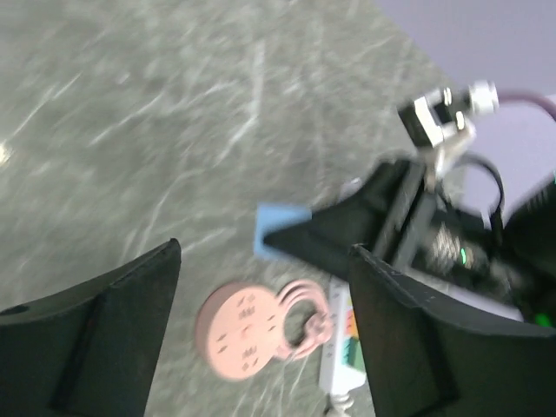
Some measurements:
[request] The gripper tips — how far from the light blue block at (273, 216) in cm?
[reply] 11.3
